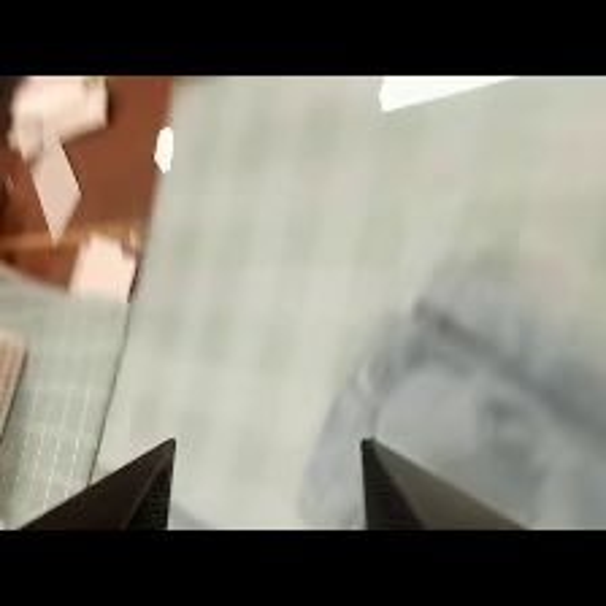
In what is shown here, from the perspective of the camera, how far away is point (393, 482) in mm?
162

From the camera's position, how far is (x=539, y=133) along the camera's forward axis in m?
0.33

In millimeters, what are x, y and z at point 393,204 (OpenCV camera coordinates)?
(82, -84, 393)

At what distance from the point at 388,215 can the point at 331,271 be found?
0.05 metres

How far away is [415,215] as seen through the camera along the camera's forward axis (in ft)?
1.24

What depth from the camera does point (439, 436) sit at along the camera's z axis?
33.6cm

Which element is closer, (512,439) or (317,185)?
(512,439)

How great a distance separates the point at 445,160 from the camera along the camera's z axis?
37.1 cm

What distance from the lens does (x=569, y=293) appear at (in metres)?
0.30

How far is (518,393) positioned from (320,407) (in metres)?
0.13

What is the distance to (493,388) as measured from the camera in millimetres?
318

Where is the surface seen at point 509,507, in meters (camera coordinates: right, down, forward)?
(0.119, 0.082, 0.300)

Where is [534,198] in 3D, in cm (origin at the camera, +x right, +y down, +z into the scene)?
(14.1, -7.2, 32.4)

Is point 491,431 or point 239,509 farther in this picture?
point 239,509

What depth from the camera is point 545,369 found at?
0.30 meters

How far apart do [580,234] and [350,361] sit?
14.9 centimetres

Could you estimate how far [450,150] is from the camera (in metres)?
0.37

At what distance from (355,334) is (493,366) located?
96 mm

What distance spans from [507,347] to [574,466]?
0.07 m

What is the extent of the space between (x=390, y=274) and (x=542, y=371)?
11.4cm
